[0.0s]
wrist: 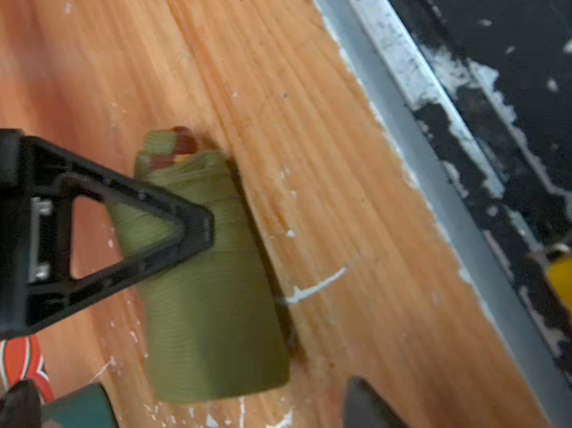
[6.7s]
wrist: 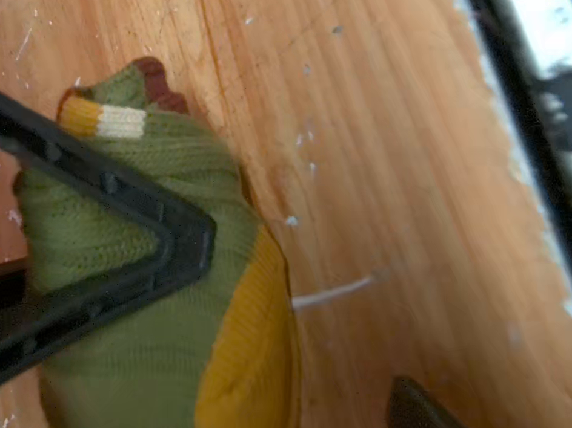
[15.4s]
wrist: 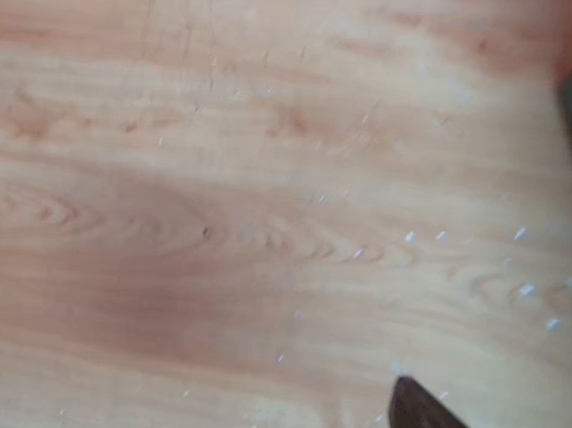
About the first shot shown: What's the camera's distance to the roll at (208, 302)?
~163 mm

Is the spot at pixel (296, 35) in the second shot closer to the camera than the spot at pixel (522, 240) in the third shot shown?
Yes

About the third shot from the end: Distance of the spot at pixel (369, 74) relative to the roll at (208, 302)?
~97 mm

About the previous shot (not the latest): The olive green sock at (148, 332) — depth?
~97 mm

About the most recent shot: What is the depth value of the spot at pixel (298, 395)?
~225 mm

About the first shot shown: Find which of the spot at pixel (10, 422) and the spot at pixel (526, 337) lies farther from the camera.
The spot at pixel (526, 337)

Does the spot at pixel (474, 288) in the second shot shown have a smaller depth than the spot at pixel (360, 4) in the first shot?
Yes

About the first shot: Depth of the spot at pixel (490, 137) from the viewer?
~122 mm

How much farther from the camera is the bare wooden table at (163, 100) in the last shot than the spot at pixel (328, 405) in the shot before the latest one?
145 mm

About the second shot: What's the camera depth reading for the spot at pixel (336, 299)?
~126 mm

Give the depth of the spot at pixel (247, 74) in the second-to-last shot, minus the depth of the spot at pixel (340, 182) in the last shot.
-149 mm

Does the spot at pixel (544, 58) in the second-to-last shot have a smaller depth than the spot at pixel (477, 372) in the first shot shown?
Yes

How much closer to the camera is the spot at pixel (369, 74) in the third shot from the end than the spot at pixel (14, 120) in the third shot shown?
112 mm

